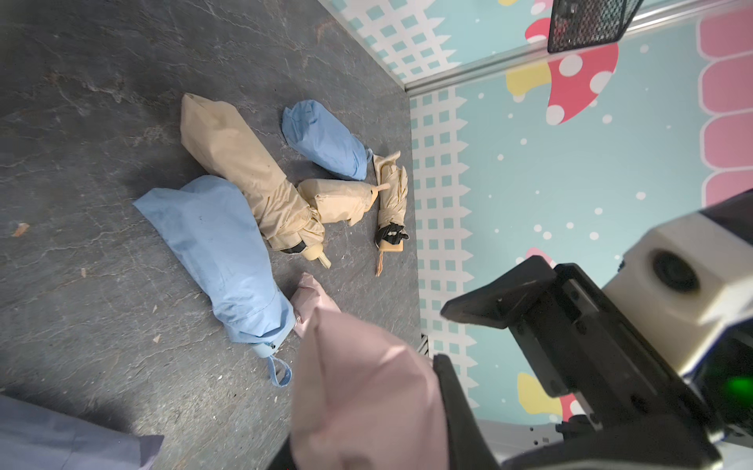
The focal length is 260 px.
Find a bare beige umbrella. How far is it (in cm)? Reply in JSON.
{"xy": [218, 138], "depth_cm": 22.5}
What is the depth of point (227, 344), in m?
0.275
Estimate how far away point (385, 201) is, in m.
0.564
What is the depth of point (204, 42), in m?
0.265
